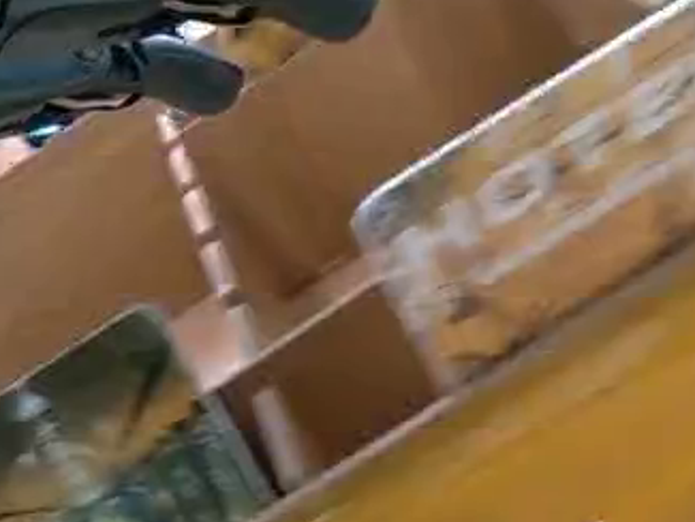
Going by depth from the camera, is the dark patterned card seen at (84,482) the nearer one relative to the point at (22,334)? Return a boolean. True
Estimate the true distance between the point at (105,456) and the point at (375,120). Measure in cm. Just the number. 13.9
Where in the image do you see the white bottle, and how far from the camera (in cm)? Not in this picture.
